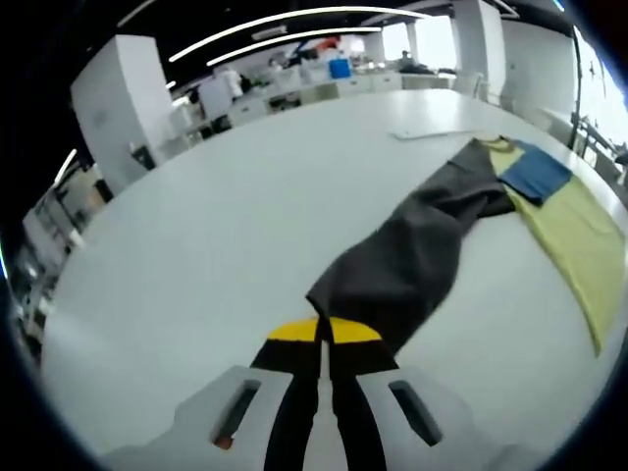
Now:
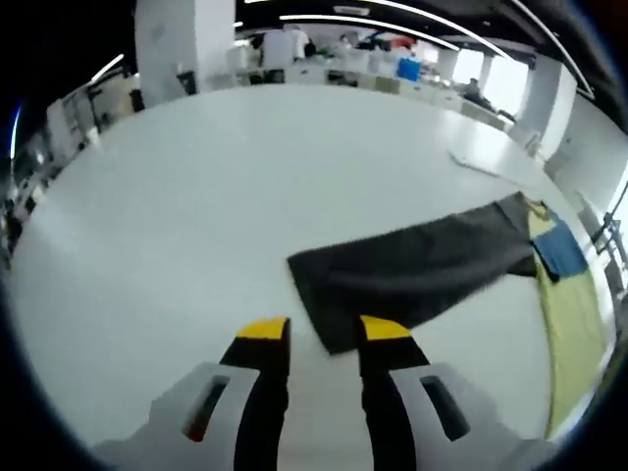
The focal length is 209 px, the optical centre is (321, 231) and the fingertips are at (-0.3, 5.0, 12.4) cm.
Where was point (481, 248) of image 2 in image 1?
[449, 207]
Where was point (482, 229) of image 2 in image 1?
[443, 190]
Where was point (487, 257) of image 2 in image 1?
[457, 213]
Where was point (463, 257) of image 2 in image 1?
[436, 222]
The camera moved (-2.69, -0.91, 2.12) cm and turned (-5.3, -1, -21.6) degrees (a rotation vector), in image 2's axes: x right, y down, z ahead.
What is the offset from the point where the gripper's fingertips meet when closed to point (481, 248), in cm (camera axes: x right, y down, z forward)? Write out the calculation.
In image 1: (449, 207)
Lens distortion: too large to triangulate
Depth by eye ≈ 18.0 cm
Right of the camera ≈ 17.6 cm
Down from the camera ≈ 1.9 cm
From the fingertips = (right, down, depth) - fingertips = (17.6, 1.9, 18.0) - (-0.3, 5.0, 12.4) = (17.9, -3.1, 5.6) cm
Would closing now pinch that exact spot? no
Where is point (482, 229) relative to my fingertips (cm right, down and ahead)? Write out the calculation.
In image 1: (443, 190)
Lens distortion: too large to triangulate
Depth by eye ≈ 20.2 cm
Right of the camera ≈ 19.8 cm
Down from the camera ≈ -0.3 cm
From the fingertips = (right, down, depth) - fingertips = (19.8, -0.3, 20.2) - (-0.3, 5.0, 12.4) = (20.1, -5.3, 7.8) cm
Would closing now pinch that exact spot? no
